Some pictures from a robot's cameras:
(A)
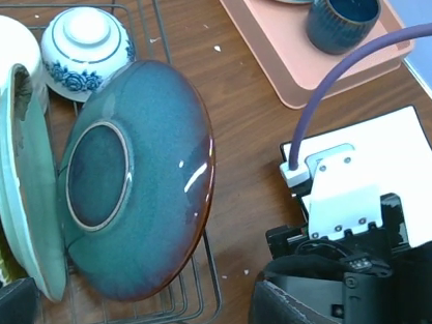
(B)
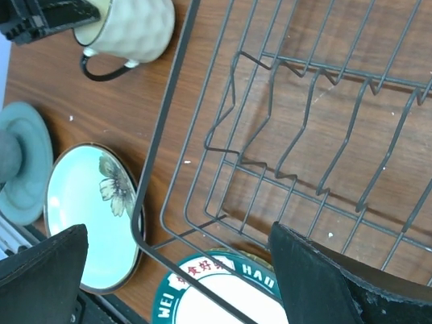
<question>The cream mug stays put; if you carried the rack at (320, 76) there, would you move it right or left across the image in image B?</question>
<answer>Left</answer>
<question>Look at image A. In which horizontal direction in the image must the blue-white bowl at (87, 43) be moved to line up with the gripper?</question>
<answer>Right</answer>
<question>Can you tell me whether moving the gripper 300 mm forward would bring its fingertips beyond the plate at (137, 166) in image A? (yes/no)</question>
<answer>Yes</answer>
